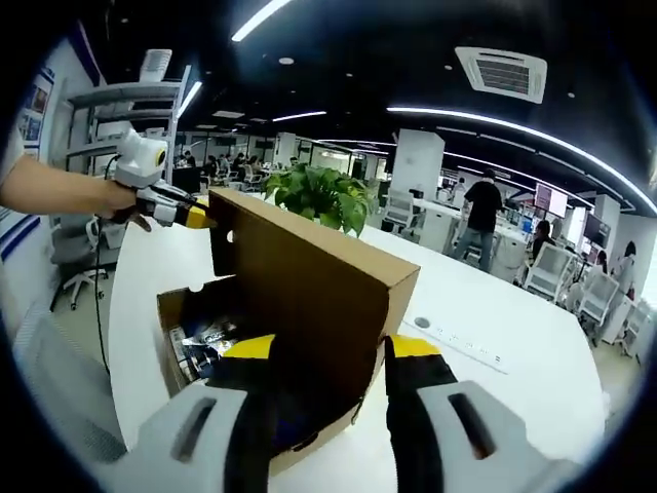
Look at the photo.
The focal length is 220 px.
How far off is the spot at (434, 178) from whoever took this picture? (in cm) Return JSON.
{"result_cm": 502}
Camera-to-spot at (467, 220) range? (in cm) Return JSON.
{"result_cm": 238}
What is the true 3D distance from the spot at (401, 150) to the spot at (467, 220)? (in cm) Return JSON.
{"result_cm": 364}
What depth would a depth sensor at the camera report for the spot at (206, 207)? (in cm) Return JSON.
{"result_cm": 28}
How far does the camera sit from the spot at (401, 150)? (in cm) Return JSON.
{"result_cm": 527}
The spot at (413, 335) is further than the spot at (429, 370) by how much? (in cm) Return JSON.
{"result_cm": 34}
